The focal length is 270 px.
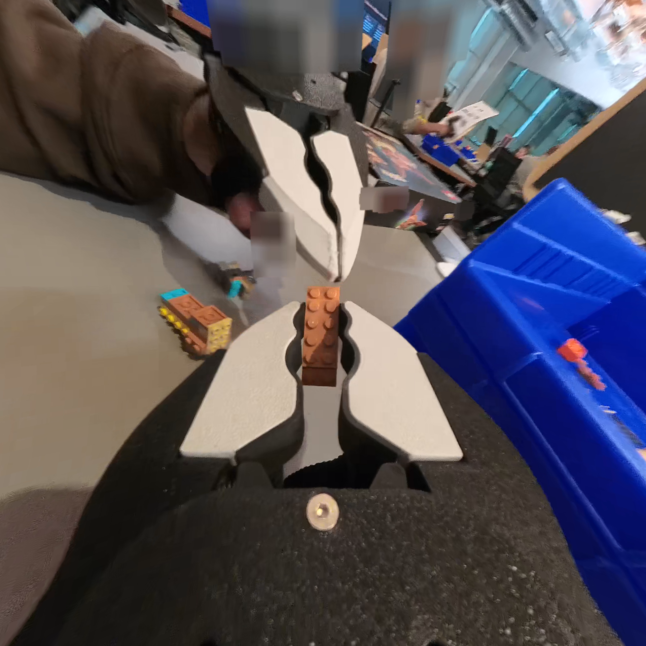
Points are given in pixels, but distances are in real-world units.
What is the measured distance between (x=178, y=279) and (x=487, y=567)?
23.4 cm

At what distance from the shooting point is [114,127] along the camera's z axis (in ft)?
0.620

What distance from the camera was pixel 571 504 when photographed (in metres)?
0.114

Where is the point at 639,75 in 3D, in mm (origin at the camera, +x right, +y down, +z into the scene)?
(4898, -3840, 4200)

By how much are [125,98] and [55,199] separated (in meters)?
0.095

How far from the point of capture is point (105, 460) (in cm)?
13.1

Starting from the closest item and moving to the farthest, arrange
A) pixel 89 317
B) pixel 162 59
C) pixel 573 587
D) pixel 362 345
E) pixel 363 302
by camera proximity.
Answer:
pixel 573 587, pixel 362 345, pixel 89 317, pixel 162 59, pixel 363 302

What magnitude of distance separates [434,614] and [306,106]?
19.9cm

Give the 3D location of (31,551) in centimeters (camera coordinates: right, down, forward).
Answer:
(-11.3, 8.9, 10.5)

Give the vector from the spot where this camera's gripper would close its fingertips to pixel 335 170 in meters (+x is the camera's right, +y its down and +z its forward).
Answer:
(0.007, -0.074, 0.003)

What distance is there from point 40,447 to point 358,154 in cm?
22.0

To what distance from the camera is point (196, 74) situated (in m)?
0.525

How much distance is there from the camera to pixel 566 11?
4.345m

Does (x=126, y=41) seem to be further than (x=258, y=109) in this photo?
Yes

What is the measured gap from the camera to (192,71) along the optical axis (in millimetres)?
525

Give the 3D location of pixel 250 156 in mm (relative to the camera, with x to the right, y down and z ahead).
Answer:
(-33, -76, 123)

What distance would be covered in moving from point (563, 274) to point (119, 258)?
0.340m

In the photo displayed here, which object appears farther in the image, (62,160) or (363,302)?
(363,302)

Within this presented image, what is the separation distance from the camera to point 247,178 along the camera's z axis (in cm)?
13.5

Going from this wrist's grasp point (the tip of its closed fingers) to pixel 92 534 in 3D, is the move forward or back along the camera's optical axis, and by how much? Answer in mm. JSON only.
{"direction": "back", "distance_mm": 95}

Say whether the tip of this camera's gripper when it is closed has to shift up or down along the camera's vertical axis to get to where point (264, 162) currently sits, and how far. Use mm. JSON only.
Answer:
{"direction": "up", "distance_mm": 66}

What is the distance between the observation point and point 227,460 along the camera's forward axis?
6.2 centimetres

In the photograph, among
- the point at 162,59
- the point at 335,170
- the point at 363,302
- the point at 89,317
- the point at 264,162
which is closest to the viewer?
the point at 264,162

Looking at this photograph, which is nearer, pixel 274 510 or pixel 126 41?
pixel 274 510

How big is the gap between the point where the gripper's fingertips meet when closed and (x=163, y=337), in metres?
0.114

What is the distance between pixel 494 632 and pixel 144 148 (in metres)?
0.283

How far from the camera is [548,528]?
0.171ft
